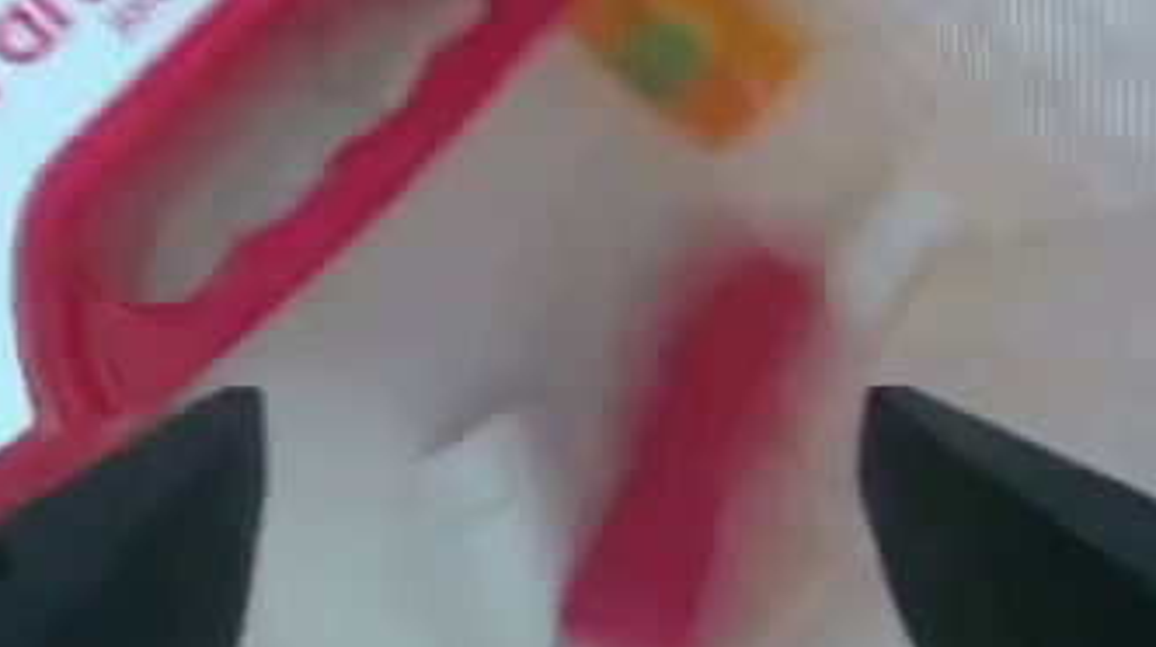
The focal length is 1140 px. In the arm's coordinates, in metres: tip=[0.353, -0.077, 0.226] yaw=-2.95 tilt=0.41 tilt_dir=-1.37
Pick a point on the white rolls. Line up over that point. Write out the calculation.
White rolls: at (475, 488)
Where the gripper would land: (530, 362)
Error right in the image ≈ -0.015 m
Error up in the image ≈ -0.035 m
Image right, in the arm's axes = (cos(yaw), sin(yaw)) = (cos(-2.95), sin(-2.95)) = (-0.982, -0.190)
Image up, in the arm's axes = (-sin(yaw), cos(yaw)) = (0.190, -0.982)
Move = error right × image right + error up × image up = -0.015 × (-0.982, -0.190) + (-0.035) × (0.190, -0.982) = (0.008, 0.037) m
New position = tip + move = (0.353, -0.077) + (0.008, 0.037) = (0.361, -0.040) m
Length of the move = √(0.008² + 0.037²) = 0.038 m
Lined up to begin with (within 0.02 m)? 0.038 ≥ 0.02, so no
